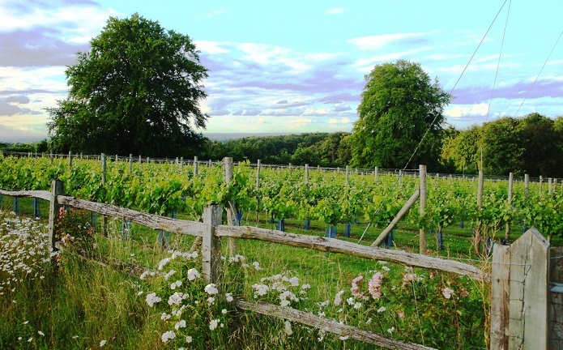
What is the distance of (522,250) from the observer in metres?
2.68

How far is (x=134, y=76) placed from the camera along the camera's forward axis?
35.1 m

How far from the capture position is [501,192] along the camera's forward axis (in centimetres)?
1855

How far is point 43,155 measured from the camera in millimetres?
31906

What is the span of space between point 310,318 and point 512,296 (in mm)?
1478

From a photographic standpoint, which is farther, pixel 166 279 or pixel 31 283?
pixel 31 283

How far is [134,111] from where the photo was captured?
113 ft

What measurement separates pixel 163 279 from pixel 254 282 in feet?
2.74

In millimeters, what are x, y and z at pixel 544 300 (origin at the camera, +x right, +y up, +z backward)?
(1471, -704, -2605)

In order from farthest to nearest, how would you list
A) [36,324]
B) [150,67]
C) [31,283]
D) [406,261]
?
[150,67] > [31,283] > [36,324] > [406,261]

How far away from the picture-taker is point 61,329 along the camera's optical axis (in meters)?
4.45

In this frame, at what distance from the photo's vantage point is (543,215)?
13297mm

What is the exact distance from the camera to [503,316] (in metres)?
2.79

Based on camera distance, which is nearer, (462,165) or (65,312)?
(65,312)

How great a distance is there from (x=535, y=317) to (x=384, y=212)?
918 cm

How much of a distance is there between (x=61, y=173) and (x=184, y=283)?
13008 mm

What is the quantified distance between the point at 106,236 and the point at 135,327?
103 inches

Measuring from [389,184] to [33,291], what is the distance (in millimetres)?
14906

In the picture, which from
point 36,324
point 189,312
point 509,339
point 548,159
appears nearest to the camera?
point 509,339

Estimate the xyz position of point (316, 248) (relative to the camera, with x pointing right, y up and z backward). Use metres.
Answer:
(0.27, -0.57, -3.64)

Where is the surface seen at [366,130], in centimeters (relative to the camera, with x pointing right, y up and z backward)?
(804, 417, -4406)

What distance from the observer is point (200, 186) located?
10.0 m

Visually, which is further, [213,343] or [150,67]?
[150,67]
